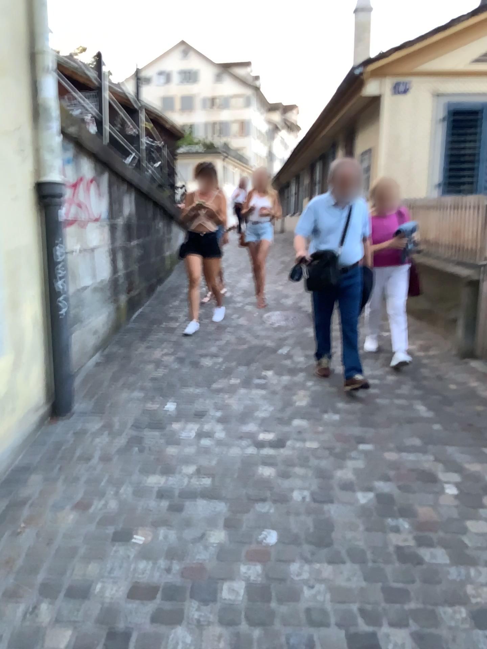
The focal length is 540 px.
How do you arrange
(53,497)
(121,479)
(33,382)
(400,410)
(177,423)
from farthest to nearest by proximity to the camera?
(400,410)
(177,423)
(33,382)
(121,479)
(53,497)

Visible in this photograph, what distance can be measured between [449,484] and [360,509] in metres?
0.54

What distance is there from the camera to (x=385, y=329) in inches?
174

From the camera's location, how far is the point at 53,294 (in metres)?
3.14

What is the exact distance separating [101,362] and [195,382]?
2.82 ft

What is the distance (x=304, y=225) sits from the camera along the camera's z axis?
386cm

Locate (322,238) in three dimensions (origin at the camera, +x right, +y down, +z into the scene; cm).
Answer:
(56, -55, 376)

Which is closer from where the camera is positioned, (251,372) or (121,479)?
(121,479)

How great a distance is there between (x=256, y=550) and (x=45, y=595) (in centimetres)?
76

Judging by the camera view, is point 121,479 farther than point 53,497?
Yes

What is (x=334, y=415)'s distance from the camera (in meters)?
3.33

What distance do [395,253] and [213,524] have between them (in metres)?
2.94

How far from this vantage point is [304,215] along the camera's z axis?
12.8ft

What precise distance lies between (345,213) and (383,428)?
1503 mm

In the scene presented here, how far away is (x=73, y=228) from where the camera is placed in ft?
12.2

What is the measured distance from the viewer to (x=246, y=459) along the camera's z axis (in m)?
2.76

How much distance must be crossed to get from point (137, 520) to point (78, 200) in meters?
2.43

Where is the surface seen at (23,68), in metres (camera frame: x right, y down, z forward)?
(-1.13, -1.28, 2.77)

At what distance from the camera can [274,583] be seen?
1.89 meters

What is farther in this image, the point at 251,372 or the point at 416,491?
the point at 251,372

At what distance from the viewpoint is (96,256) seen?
4277 millimetres

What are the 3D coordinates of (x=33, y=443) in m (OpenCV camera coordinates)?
(-1.10, 0.67, 2.83)

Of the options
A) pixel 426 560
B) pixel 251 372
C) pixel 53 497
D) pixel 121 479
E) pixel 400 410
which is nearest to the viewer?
pixel 426 560
